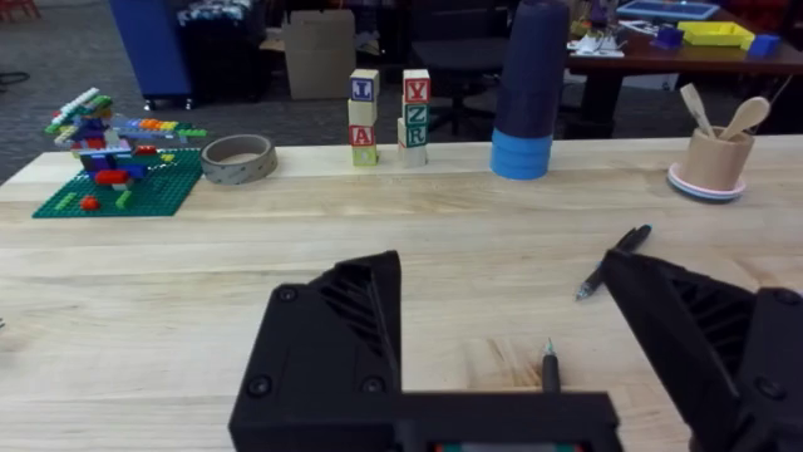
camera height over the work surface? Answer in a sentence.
The camera is 29.5 cm above the work surface.
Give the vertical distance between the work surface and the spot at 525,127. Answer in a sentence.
Measured up from the work surface, the spot at 525,127 is at 7.0 cm.
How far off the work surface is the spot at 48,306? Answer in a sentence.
Measured up from the work surface, the spot at 48,306 is at 0.0 cm.
